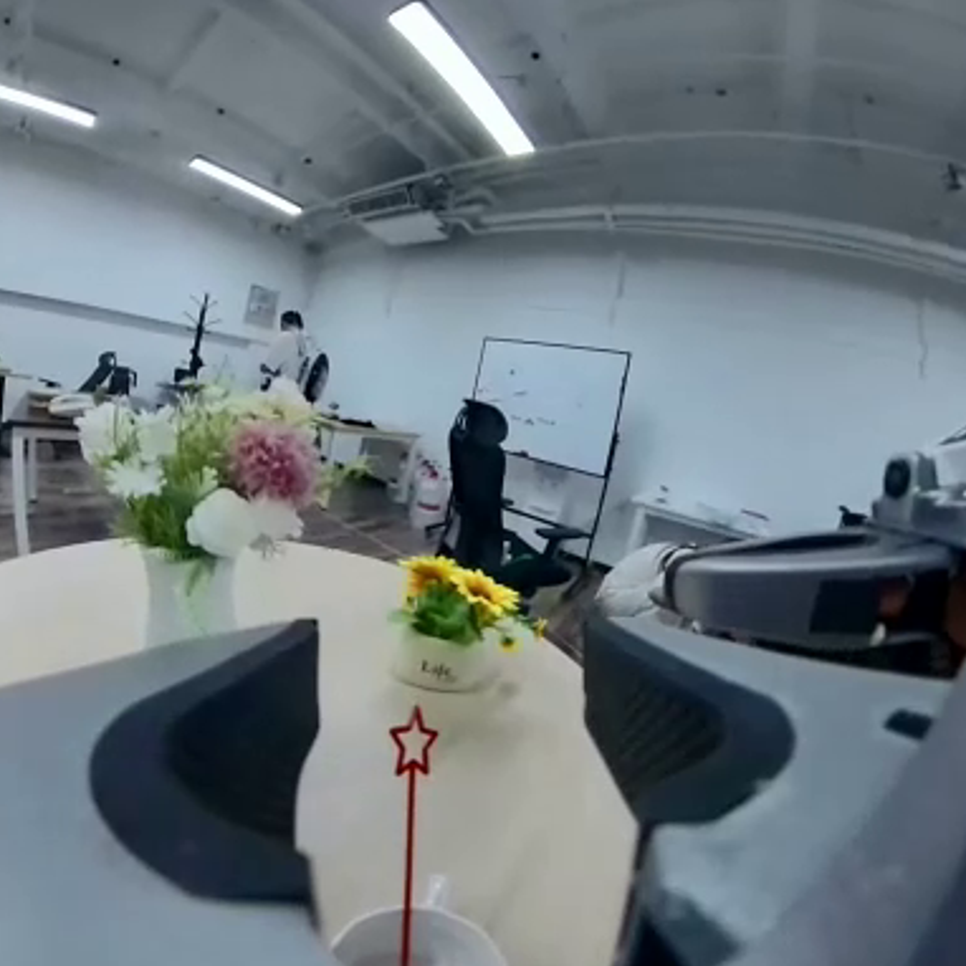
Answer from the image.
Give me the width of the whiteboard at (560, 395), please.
Around 110 cm across.

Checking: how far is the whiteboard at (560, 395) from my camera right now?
About 268 cm.

